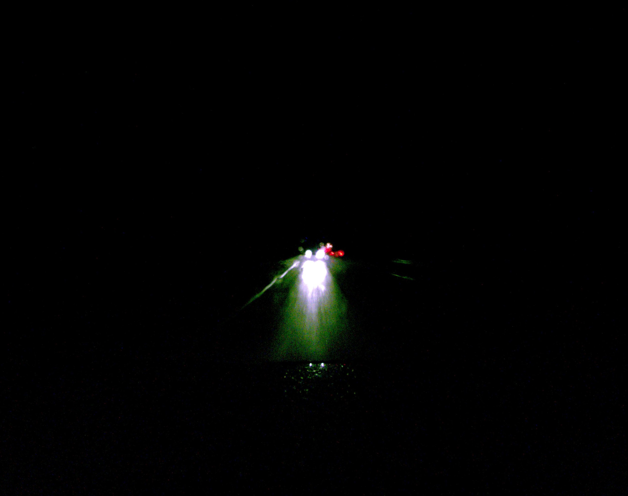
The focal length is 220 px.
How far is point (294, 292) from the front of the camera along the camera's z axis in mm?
8444

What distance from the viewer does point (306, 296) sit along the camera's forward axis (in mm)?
7813

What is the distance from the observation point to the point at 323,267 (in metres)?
19.3

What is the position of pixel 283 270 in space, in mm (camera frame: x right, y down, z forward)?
(-2159, 1346, 14792)

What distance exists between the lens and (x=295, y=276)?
1321cm

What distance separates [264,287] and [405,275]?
897 cm

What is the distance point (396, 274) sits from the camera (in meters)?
13.8

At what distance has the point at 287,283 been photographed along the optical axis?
10.4m

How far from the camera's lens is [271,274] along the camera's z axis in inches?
488

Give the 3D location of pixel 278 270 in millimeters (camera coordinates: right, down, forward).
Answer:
(-2481, 1338, 14710)

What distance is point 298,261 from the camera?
2586 cm

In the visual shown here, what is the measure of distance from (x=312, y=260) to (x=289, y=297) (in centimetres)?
2363

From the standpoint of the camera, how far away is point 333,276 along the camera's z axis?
1280 centimetres

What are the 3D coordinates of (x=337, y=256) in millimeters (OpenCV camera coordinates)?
(3491, 984, 34693)
